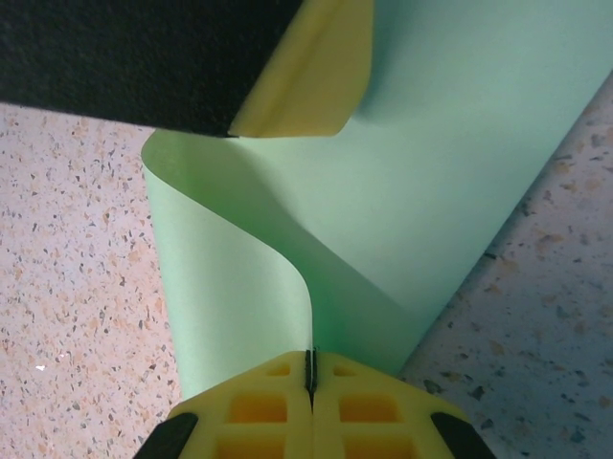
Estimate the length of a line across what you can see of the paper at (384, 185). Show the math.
True size ≈ 11.0 cm
Edges: (152, 213), (539, 168)
Size in pixels = √((539 - 152)² + (213 - 168)²) = 390 px
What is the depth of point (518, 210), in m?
0.08
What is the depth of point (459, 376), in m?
0.09
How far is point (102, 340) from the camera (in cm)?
14.2
